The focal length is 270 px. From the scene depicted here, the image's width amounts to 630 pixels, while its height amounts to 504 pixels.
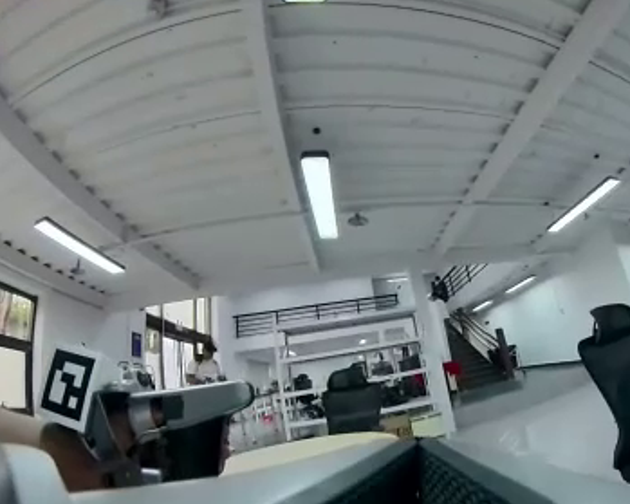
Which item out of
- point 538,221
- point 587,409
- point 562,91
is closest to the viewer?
point 562,91

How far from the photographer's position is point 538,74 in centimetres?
144.8

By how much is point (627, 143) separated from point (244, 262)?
516.2 cm

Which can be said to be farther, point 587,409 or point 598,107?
point 587,409

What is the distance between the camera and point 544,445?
1.48 m

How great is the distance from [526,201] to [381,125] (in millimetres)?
2307

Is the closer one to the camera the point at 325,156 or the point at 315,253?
the point at 325,156

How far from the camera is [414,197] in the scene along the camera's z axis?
2975 millimetres

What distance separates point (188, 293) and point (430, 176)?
12.961ft

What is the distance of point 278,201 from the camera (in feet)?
9.85

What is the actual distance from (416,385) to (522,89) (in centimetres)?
386.2

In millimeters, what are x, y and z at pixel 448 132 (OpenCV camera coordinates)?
(1054, -1073, 2113)

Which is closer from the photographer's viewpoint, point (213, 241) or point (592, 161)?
point (592, 161)

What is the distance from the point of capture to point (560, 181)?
7.935ft

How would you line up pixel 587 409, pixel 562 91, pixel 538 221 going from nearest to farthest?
pixel 562 91
pixel 587 409
pixel 538 221

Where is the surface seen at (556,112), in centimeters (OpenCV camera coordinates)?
(191.0, -135.7, 167.4)

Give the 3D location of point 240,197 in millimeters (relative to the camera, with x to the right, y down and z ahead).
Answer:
(-741, -538, 2902)

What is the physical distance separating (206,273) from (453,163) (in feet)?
12.35

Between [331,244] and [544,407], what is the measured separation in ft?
12.95

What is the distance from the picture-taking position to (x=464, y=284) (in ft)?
15.85

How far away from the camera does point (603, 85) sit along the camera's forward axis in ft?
4.25

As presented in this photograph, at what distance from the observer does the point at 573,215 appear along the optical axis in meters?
2.30

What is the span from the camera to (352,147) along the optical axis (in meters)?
2.33
